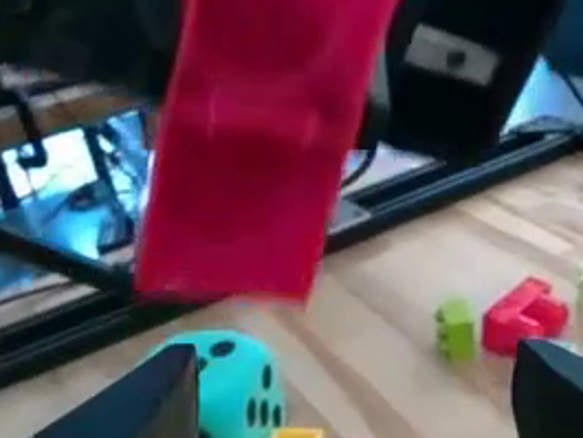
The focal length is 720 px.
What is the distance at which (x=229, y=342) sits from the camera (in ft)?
1.496

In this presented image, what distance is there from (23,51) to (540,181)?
68.2 centimetres

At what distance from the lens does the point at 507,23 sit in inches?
7.85

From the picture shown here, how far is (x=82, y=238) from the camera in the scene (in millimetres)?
2349

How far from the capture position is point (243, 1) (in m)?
0.105

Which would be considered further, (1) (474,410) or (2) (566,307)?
(2) (566,307)

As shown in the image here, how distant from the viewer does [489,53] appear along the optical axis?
0.203 meters

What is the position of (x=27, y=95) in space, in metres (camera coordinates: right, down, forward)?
(-0.558, -0.259, 1.540)

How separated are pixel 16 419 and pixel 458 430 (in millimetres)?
340

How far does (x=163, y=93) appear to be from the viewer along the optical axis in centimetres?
11.1

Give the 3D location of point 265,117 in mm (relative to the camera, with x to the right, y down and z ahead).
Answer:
(-4, -15, 112)

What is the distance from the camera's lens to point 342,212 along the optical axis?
724mm

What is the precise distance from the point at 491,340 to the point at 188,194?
0.442 m

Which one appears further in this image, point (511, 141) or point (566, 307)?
point (511, 141)

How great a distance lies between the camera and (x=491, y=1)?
197mm

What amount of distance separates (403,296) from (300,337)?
9.9cm

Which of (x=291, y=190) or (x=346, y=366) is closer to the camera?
(x=291, y=190)
